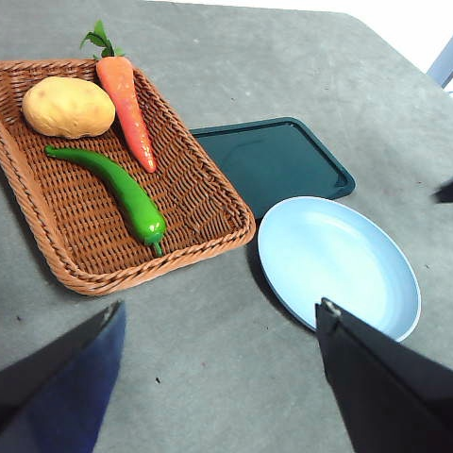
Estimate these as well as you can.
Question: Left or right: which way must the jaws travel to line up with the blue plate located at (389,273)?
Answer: right

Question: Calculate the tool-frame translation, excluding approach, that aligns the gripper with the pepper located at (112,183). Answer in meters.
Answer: left: 0.109; down: 0.037

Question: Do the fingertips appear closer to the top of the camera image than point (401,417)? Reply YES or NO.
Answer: YES

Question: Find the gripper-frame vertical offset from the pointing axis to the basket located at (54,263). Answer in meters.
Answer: down: 0.068

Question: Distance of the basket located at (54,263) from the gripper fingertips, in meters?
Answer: 0.230

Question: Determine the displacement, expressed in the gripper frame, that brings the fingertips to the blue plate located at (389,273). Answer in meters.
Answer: right: 0.203; down: 0.164; forward: 0.356

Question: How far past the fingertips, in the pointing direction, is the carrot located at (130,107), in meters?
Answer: 0.381

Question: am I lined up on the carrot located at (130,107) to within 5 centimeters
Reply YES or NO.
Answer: NO

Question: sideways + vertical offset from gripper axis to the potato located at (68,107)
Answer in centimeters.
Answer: left: 15.8; up: 3.3

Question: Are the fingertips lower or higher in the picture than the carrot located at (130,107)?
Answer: lower

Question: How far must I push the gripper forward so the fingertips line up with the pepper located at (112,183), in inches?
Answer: 11.8

